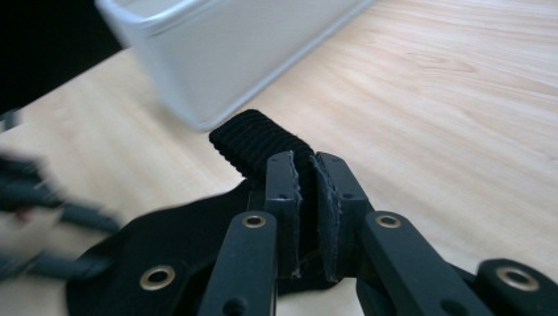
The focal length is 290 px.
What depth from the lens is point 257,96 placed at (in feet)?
0.919

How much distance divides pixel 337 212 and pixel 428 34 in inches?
10.94

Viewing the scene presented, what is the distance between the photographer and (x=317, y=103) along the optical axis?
255 millimetres

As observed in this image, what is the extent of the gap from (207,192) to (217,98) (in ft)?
0.288

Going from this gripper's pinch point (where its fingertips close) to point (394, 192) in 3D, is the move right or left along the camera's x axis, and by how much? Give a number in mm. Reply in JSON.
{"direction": "right", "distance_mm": 65}

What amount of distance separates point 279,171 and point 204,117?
17.7 centimetres

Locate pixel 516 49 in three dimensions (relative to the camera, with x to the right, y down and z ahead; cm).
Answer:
(20.2, -9.2, 24.1)

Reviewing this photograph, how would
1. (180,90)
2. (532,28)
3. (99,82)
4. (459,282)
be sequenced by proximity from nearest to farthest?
1. (459,282)
2. (180,90)
3. (532,28)
4. (99,82)

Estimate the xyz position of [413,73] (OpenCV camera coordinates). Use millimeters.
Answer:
(119, -75, 251)

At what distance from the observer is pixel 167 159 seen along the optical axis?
0.252 m

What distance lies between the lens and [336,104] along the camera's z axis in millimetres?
248

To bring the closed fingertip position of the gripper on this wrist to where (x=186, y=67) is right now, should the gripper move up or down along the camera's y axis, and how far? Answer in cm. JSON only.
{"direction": "up", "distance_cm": 7.6}

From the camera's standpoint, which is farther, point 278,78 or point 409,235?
point 278,78

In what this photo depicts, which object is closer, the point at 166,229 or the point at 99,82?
the point at 166,229

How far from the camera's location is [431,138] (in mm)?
203

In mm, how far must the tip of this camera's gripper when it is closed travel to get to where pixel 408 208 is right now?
97

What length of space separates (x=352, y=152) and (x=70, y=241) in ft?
0.736

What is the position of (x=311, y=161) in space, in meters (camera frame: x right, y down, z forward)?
(0.014, 0.002, 0.119)

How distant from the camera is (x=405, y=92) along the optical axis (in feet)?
0.780

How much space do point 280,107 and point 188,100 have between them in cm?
8.1

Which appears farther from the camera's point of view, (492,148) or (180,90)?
(180,90)

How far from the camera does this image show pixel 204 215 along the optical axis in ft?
0.665

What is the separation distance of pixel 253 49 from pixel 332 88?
3.14 inches

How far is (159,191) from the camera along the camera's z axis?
230 mm

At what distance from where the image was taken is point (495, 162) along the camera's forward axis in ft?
0.594

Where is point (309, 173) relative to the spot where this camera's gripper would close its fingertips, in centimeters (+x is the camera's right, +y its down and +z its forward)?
(0.4, 0.0, 0.2)

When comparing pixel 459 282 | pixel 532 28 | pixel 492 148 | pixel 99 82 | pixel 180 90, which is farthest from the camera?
pixel 99 82
